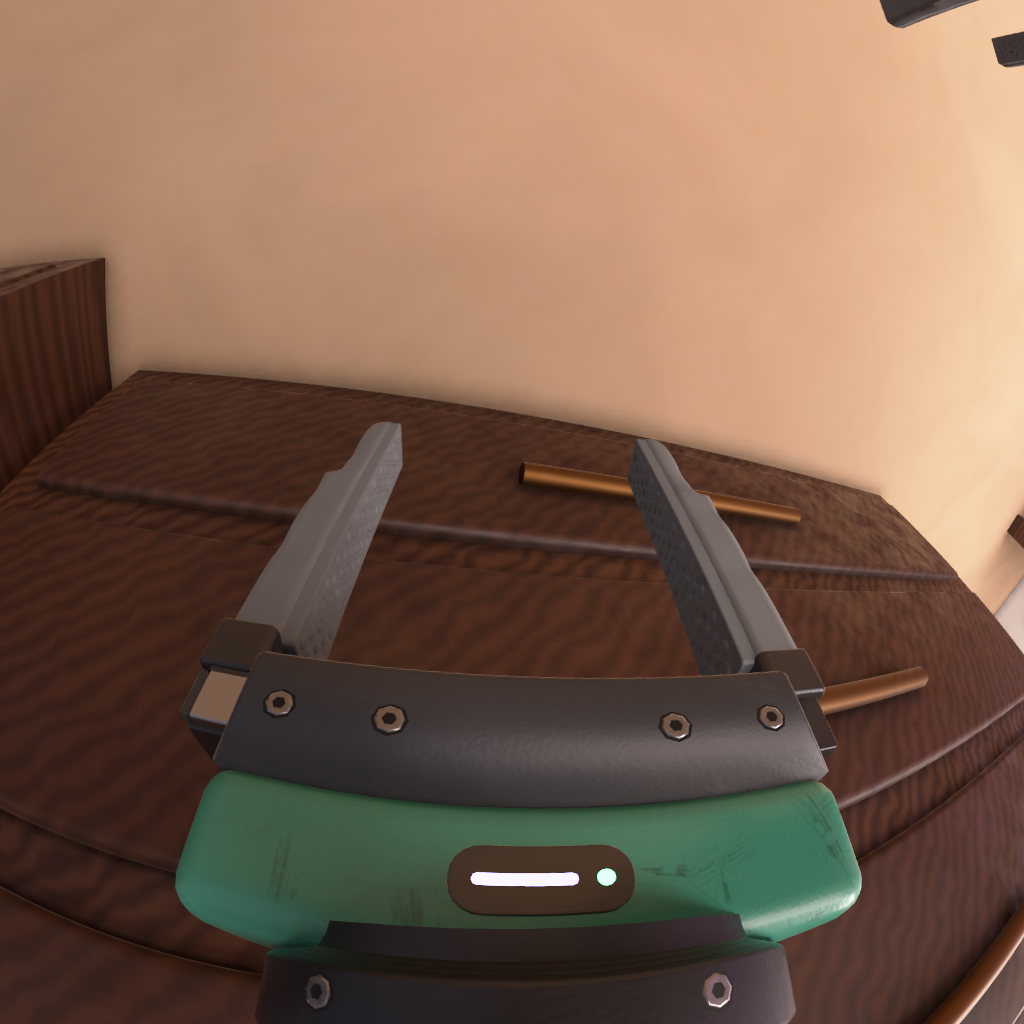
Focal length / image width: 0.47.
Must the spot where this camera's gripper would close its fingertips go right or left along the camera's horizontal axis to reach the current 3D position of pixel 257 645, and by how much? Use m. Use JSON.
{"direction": "left", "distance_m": 0.045}

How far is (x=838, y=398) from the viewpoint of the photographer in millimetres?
673

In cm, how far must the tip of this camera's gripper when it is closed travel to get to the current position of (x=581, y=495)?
29.7

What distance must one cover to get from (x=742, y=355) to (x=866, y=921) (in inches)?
26.11

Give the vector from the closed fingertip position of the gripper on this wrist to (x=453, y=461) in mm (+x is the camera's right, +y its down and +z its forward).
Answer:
(-57, -26, 284)

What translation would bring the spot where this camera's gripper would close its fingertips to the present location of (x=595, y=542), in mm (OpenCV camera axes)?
(69, 47, 235)

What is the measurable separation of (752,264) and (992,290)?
675 mm

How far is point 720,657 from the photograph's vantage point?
0.089 metres

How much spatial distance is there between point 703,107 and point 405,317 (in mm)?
455

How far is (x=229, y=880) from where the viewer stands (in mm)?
33

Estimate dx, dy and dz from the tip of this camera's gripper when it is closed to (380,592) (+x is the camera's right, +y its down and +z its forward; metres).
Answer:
(-0.085, 0.072, 0.128)

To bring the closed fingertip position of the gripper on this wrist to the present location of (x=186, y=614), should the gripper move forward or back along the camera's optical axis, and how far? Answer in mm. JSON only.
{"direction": "forward", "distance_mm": 67}

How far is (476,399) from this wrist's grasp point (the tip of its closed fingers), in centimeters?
45.7

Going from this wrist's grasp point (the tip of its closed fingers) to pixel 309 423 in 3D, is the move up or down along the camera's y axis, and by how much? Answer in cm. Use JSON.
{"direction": "up", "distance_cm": 6.7}

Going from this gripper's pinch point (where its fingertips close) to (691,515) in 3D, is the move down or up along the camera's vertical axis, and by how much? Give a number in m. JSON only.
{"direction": "down", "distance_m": 0.022}

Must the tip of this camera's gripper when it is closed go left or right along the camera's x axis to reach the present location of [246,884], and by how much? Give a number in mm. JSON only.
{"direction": "left", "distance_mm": 29}

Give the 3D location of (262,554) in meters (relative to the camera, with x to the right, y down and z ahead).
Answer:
(-0.166, 0.028, 0.291)

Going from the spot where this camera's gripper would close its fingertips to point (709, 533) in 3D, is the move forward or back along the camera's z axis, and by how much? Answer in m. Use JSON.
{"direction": "back", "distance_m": 0.053}

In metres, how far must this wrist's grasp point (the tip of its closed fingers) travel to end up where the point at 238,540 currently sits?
0.253

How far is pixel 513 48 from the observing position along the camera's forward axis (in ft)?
1.146
